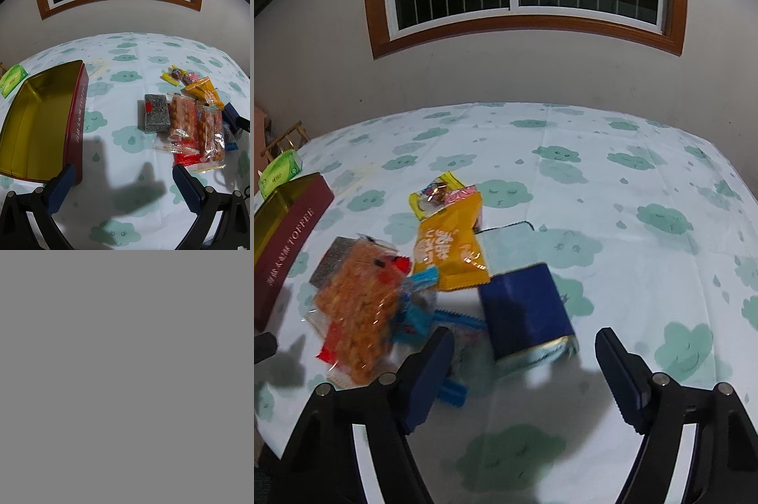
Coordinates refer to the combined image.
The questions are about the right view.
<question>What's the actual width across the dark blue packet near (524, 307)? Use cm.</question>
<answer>Something like 5 cm.</answer>
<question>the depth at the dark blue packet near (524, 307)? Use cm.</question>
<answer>Around 16 cm.</answer>
